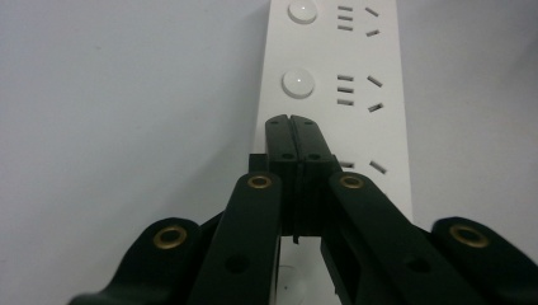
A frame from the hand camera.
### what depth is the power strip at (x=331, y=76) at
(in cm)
13.0 cm

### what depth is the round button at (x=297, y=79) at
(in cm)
12.6 cm

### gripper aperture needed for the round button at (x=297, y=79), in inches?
0.6 in

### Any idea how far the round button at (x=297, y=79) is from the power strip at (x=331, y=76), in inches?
0.7 in

